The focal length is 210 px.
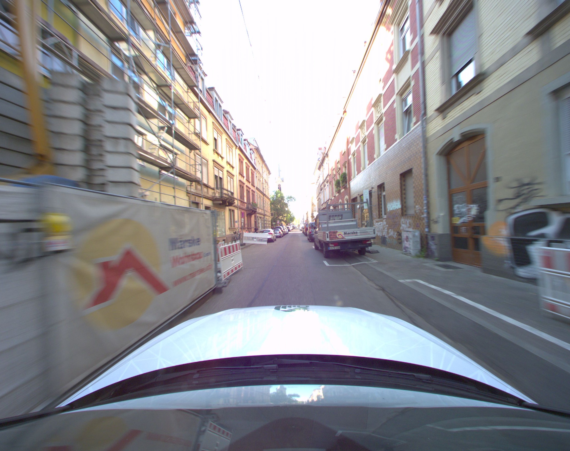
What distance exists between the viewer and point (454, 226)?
7.35 m

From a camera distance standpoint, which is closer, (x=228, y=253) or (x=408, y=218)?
(x=228, y=253)

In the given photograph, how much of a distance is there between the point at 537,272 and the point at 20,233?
594 cm

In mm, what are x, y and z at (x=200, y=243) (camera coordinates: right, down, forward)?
(-1869, 389, 4504)

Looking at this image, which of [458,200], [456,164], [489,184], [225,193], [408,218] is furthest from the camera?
[225,193]

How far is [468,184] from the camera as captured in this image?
6517 mm

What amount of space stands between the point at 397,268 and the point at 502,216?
2.79m

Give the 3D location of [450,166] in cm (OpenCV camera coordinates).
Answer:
(564, -199, 746)

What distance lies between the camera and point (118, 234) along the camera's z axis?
2453 millimetres

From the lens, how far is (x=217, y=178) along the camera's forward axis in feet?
63.1

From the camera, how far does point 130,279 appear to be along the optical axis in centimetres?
259

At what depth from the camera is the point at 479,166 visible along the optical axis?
6.17m

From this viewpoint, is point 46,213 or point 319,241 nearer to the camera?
point 46,213

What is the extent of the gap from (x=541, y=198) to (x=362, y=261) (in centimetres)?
500

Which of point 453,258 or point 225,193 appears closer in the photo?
point 453,258

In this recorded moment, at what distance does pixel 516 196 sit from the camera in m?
4.82

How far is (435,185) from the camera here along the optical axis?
7.69 meters

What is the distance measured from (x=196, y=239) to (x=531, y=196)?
7.08 m

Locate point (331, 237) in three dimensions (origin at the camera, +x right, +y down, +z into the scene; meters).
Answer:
(1.80, 0.56, 8.93)

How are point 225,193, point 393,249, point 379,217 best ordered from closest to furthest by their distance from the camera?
point 393,249 < point 379,217 < point 225,193

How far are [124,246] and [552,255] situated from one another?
18.3 feet

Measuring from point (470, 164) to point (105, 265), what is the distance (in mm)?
8893

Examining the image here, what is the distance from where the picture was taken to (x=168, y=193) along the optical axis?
32.7 ft
